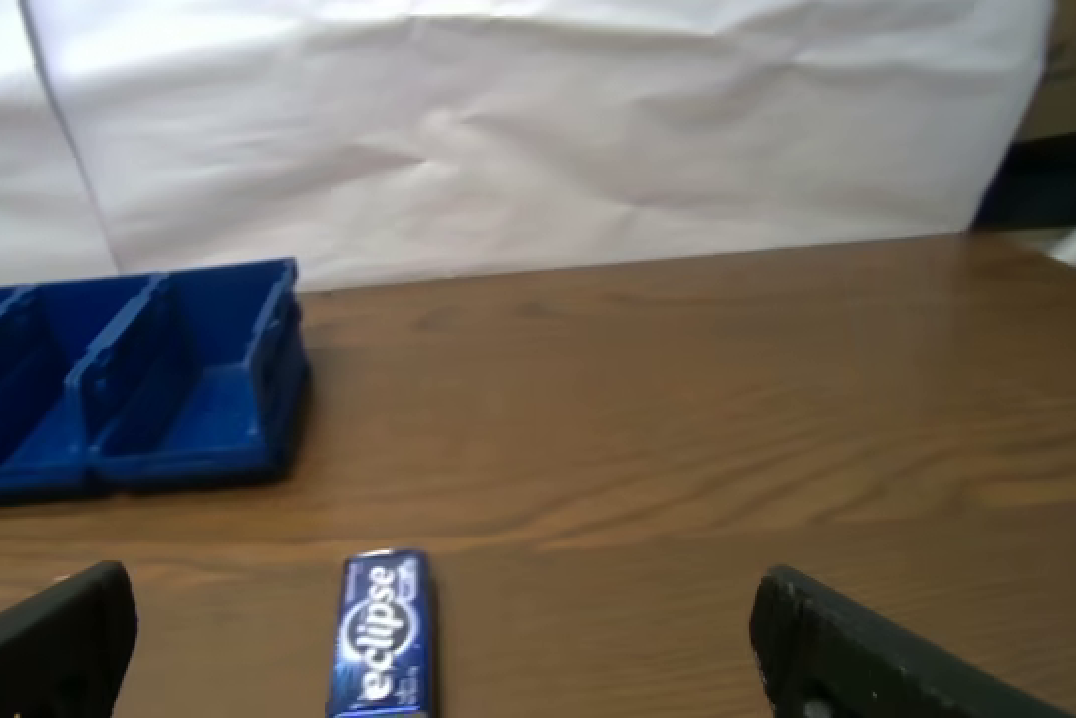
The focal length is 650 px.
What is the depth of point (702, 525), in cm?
33.0
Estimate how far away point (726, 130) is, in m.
0.569
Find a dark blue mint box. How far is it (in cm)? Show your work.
Location: (383, 651)
Opposite edges: (337, 633), (433, 635)
Span in the image = √((433 − 337)² + (635 − 633)²) = 96 px
Real span ≈ 3.9 cm
Distance = focal length × real span / span in the image = 650 × 3.9 / 96 = 26.4 cm
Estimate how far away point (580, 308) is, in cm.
55.2
